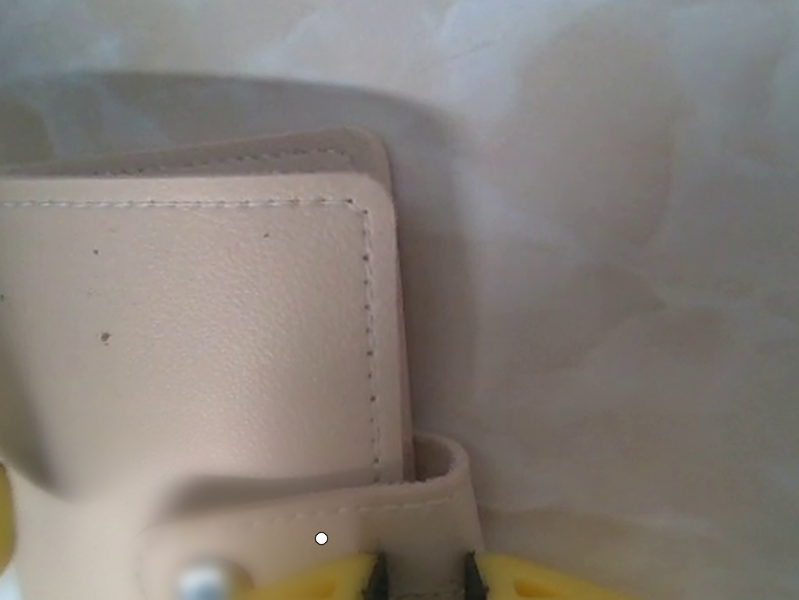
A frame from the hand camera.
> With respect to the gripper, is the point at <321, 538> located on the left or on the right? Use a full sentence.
To line up with the point at <321, 538>, the gripper must shift left.
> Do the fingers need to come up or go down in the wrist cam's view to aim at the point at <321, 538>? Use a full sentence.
In the wrist camera image, pointing straight at the point at <321, 538> requires the gripper to move up.
